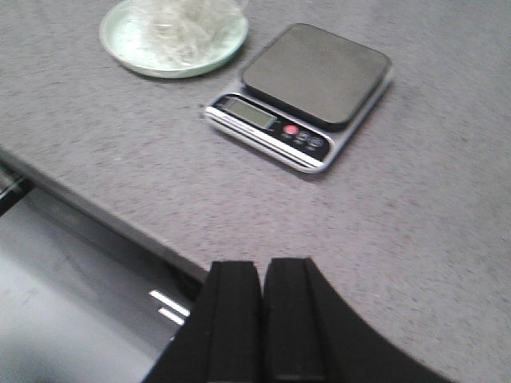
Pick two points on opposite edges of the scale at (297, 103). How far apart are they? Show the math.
Real size ≈ 14.2 cm
Edge pixels: (255, 57), (354, 130)
Apparent size = √((354 - 255)² + (130 - 57)²) = 123 px
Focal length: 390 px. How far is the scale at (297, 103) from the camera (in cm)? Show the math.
Distance = focal length · real size / apparent size = 390 · 14.2 / 123 = 45.0 cm
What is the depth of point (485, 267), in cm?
35.1
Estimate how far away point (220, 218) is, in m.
0.368
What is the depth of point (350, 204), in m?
0.384
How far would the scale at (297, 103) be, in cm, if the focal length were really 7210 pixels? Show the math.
Distance = focal length · real size / apparent size = 7210 · 14.2 / 123 = 832.4 cm
